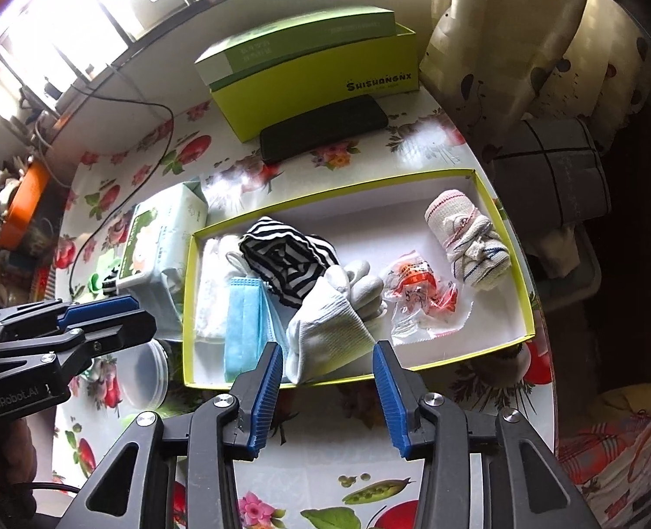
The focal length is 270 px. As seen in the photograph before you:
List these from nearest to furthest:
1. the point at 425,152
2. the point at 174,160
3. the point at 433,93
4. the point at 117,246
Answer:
the point at 425,152
the point at 433,93
the point at 117,246
the point at 174,160

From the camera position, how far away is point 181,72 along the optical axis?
356 mm

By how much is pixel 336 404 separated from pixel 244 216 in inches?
7.33

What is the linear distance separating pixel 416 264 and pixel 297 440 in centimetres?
17.0

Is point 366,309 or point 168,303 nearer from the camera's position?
point 366,309

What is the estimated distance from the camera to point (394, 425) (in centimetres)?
7.4

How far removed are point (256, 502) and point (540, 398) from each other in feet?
0.877

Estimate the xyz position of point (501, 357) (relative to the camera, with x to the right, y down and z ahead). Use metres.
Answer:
(0.142, 0.073, 0.172)

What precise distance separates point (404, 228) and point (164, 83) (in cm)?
52.1

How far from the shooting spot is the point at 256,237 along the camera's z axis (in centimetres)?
21.2

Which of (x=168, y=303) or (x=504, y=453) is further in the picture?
(x=168, y=303)

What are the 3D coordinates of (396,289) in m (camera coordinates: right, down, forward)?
(0.052, 0.018, 0.193)

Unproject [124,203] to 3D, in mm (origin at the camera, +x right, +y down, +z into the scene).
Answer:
(-378, -121, 391)

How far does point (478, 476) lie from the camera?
13.7cm

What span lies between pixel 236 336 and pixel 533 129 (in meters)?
0.641

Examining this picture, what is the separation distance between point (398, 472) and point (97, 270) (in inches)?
20.24

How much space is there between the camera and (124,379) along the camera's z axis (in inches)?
7.12

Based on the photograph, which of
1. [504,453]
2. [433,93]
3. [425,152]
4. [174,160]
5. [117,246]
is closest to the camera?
[504,453]

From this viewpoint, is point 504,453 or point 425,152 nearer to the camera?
point 504,453

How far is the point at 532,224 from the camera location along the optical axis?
40.8cm

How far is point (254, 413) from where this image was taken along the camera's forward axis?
2.81 inches

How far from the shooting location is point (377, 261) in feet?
0.741

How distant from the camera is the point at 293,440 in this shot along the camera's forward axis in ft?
0.612
